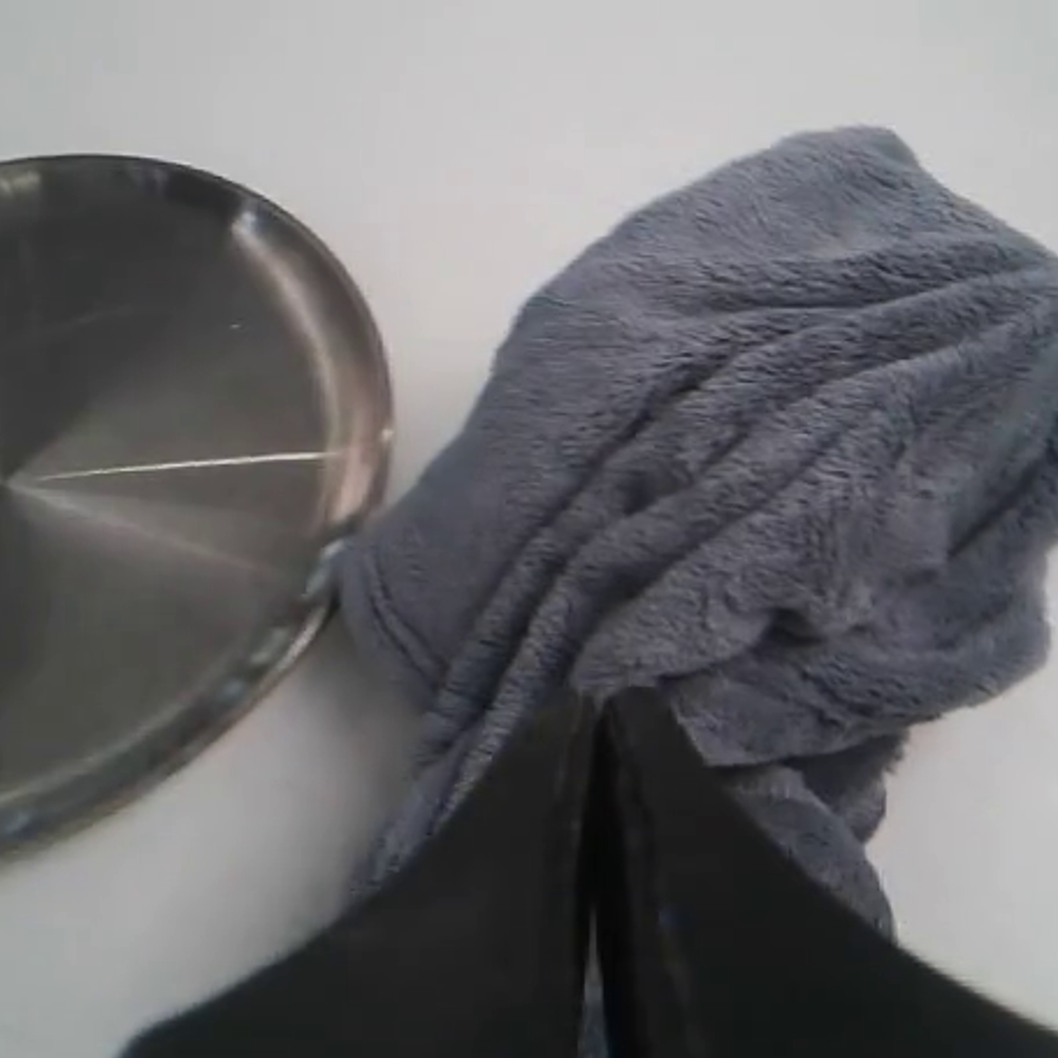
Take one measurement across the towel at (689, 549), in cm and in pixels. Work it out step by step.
True span ~ 13.1 cm
Endpoints: (484, 392), (917, 723)
Span in pixels = sqrt((917 - 484)**2 + (723 - 392)**2) = 545 px
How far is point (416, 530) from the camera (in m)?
0.30
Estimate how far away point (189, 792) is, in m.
0.33
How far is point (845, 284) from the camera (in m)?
0.26
